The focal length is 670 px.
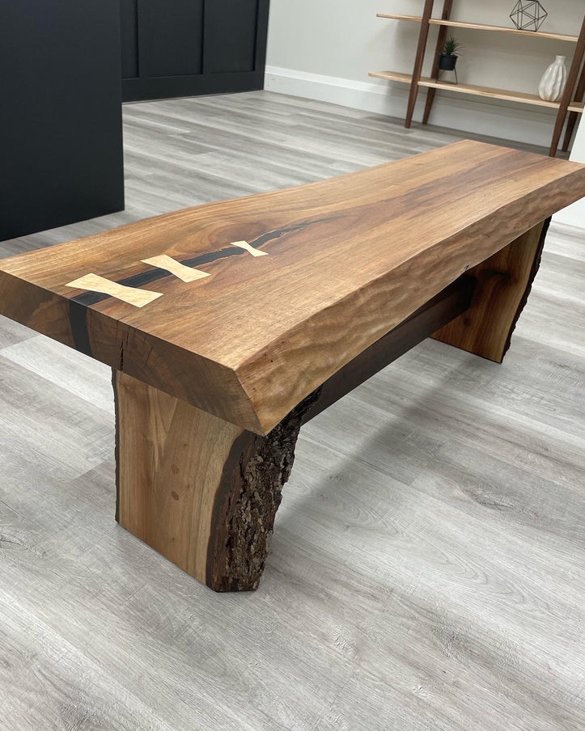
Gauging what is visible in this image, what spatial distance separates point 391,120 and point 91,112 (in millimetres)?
2891

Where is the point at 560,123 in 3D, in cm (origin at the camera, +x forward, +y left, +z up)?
(373, -148, 134)

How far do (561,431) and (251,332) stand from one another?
101 cm

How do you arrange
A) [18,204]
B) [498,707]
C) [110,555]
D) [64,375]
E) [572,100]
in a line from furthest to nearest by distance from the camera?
[572,100]
[18,204]
[64,375]
[110,555]
[498,707]

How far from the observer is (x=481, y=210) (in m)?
1.23

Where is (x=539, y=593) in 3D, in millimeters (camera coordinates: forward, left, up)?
(1078, -392, -362)

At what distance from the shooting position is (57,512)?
1.13 metres

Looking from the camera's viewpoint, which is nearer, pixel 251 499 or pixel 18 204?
pixel 251 499

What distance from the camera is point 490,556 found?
1.14 meters

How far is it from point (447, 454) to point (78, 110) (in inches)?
64.6

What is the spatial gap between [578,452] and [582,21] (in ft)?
10.9

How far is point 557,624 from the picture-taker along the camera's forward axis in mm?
1024

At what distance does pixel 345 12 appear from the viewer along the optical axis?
186 inches

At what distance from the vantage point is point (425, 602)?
1.04 meters

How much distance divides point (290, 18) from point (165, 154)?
240cm

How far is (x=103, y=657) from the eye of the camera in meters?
0.90

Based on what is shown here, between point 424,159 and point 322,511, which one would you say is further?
point 424,159

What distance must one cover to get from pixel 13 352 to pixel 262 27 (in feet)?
13.9

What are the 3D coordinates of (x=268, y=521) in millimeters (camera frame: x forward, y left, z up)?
(986, 36, -227)

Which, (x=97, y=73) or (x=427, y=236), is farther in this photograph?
(x=97, y=73)

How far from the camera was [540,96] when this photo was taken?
3992 millimetres

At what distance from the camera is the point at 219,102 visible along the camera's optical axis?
4.60 metres

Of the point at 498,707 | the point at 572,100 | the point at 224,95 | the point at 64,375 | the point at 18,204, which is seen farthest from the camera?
the point at 224,95
